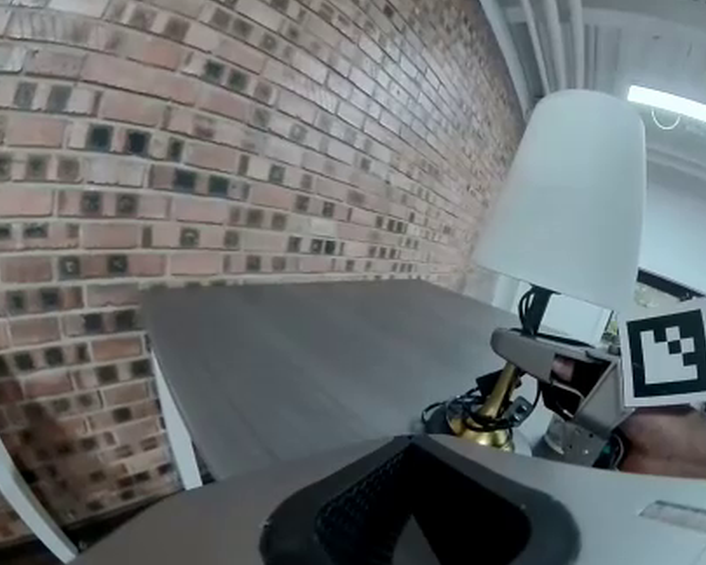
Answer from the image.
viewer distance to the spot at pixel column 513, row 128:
175.7 cm
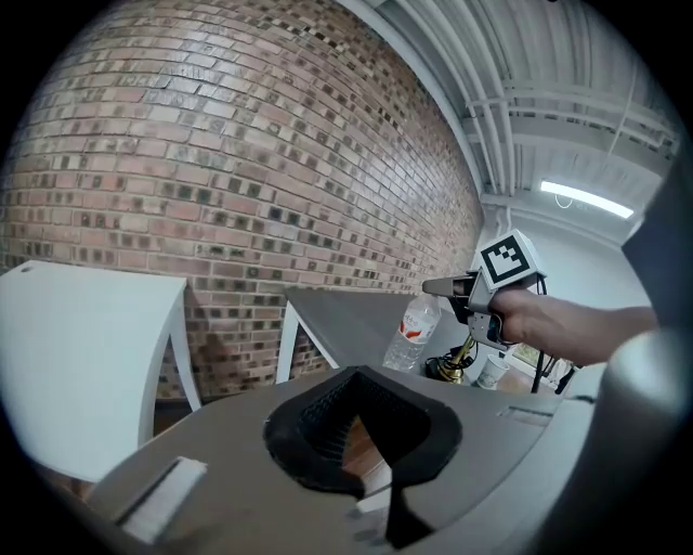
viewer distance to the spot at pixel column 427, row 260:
143.2 cm
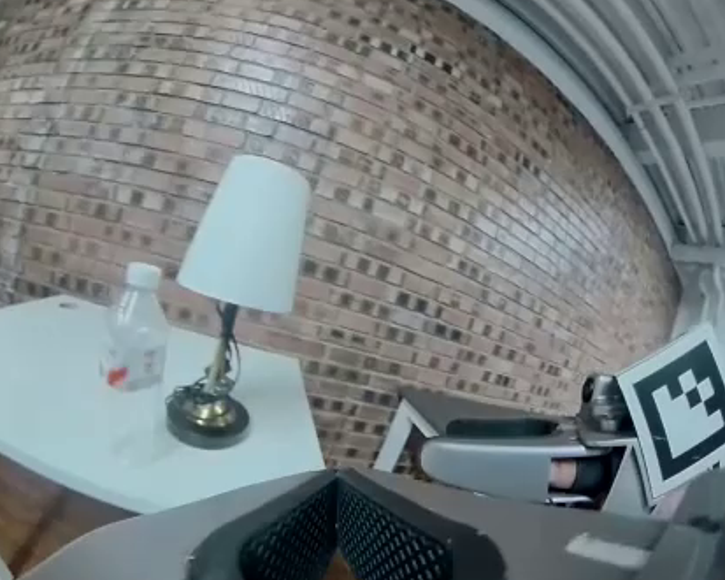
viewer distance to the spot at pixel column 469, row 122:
92.4 cm
